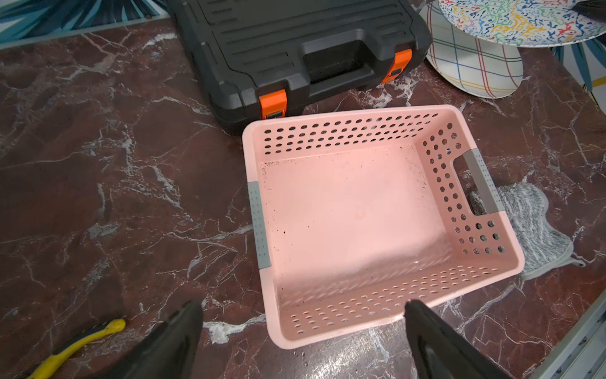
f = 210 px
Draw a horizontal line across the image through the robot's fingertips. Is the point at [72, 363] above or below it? The point at [72, 363] appears below the robot's fingertips in the image.
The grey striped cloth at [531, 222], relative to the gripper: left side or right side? Right, as far as I can tell.
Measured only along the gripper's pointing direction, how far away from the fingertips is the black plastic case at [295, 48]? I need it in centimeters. Roughly 27.0 centimeters.
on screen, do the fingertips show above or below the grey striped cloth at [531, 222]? In the image, the fingertips are below the grey striped cloth at [531, 222].
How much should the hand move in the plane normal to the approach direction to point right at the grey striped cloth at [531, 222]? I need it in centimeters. The gripper should go 34.8 centimeters right and 10.0 centimeters down.
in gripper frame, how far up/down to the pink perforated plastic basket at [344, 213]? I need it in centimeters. Move the gripper 8.2 centimeters down.
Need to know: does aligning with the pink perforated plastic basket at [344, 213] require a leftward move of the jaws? no
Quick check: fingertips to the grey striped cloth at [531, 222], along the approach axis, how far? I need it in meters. Still 0.202 meters.
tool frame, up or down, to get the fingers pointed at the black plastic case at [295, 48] It's up in the gripper's frame.
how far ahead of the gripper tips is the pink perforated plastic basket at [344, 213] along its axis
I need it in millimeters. Looks like 198 millimeters.
